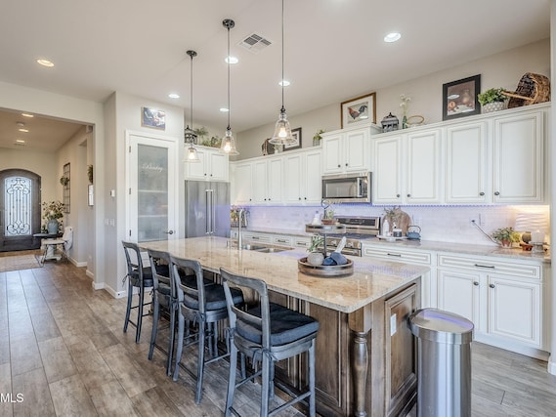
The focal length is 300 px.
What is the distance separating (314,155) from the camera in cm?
499

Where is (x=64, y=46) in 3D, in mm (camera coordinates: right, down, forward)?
(-2249, -1712, 3058)

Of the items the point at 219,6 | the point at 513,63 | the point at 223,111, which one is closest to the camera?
the point at 219,6

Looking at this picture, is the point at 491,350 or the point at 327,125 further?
the point at 327,125

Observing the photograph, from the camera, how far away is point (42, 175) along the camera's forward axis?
29.4 feet

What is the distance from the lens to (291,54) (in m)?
3.34

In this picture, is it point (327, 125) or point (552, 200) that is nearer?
point (552, 200)

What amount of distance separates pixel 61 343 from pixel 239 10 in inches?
143

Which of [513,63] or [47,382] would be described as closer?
[47,382]

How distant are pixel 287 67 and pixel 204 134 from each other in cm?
254

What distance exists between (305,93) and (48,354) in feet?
14.5

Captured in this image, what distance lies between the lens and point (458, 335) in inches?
71.9

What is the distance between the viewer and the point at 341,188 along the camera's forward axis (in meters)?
4.50

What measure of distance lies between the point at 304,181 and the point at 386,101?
172cm

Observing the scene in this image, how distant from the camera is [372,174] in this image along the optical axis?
167 inches

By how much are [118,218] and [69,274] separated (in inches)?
102

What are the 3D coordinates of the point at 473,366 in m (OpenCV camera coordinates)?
(1.69, 1.37, 2.67)

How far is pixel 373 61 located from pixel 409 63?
466 millimetres

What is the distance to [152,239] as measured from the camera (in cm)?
479

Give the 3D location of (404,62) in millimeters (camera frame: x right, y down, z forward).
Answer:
(1487, -1724, 3601)

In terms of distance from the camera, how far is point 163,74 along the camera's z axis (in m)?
3.82

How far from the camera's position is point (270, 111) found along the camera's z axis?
5.39 m

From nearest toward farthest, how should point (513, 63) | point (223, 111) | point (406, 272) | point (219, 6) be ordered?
1. point (406, 272)
2. point (219, 6)
3. point (513, 63)
4. point (223, 111)
